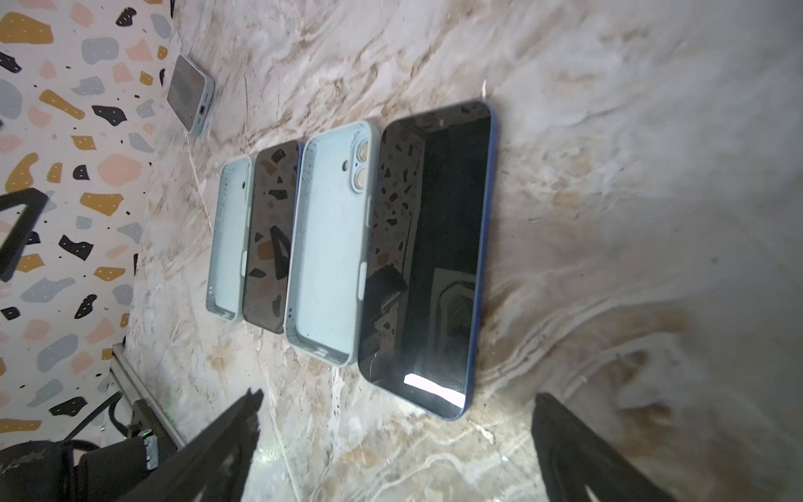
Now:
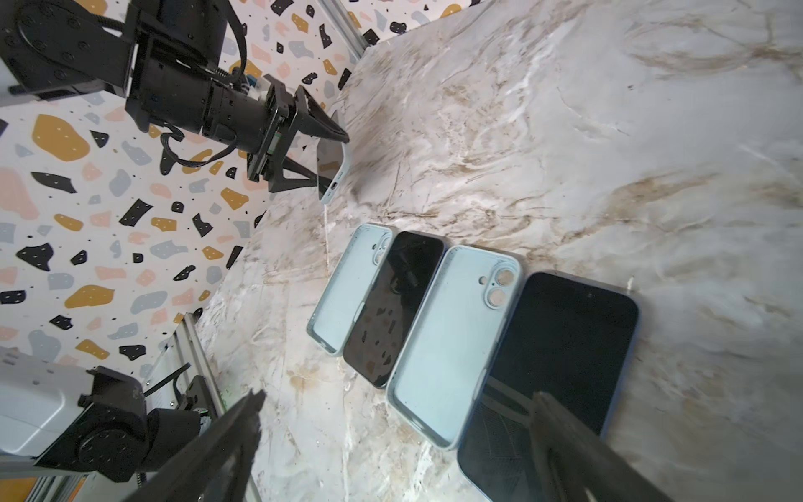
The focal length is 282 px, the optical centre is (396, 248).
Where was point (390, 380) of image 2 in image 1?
[286, 320]
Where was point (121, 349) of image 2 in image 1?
[53, 411]
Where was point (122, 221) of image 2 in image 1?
out of view
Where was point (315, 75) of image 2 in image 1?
[134, 10]
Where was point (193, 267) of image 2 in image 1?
[94, 296]
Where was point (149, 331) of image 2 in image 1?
[78, 380]
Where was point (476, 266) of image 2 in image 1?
[337, 153]
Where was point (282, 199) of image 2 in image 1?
[155, 180]
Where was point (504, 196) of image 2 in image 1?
[347, 55]
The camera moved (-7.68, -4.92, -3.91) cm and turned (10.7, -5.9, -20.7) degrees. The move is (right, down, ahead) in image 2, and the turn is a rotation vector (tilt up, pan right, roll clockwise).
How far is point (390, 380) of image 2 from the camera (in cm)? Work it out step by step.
Match in image 1: (286, 320)
Lens distortion: small
Corrected for the turn = (286, 320) rotated by (-10.7, 5.9, 20.7) degrees = (285, 334)
Parallax in x = 285 - 390 = -105 px
Pixels from centre = 285 - 396 = -111 px
Depth = (focal length × move right - pixels from centre × move ahead) / parallax = (282 × (-7.68) - (-111) × (-3.91)) / (-105) = (-2165.76 - 434.01) / (-105) = -2599.77 / (-105) = 24.8 cm
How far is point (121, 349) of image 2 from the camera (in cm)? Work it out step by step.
Match in image 1: (53, 411)
Lens distortion: small, but non-square pixels can throw off triangulation
Depth ≈ 55.6 cm
